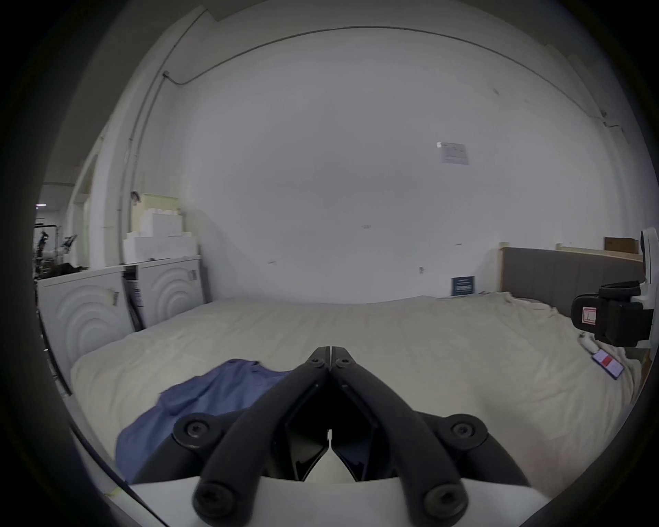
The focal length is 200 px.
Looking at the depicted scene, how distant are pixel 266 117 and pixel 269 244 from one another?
1.013 meters

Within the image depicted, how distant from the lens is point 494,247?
3.391ft

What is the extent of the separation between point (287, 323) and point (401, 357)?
1.731ft

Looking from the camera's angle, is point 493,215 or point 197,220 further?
point 197,220

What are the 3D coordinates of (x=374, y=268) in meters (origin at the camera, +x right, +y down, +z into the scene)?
(0.273, 0.026, 1.189)

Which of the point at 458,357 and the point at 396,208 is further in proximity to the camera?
the point at 396,208

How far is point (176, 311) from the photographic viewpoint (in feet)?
3.293

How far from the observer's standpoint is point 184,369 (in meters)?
0.438

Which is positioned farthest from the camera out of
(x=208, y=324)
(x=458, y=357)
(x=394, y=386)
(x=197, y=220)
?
(x=197, y=220)

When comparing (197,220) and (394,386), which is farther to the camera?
(197,220)

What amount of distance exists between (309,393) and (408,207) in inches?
48.31

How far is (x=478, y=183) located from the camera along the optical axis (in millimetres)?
1011

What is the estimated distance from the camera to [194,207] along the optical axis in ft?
4.494

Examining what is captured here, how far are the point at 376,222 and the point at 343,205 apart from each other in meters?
0.233

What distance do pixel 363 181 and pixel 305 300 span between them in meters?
0.863

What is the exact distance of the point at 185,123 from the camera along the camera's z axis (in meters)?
1.310

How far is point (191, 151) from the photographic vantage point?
1324 mm

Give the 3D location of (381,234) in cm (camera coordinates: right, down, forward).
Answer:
(31.5, -17.9, 116.2)

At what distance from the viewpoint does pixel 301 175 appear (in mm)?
1199

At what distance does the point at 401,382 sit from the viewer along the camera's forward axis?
413mm

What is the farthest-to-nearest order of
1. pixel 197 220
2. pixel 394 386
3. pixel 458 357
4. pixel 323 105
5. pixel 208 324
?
1. pixel 197 220
2. pixel 323 105
3. pixel 208 324
4. pixel 458 357
5. pixel 394 386

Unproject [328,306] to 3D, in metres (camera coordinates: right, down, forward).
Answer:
(-0.009, 0.247, 1.101)

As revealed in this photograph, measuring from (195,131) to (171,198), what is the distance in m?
0.779
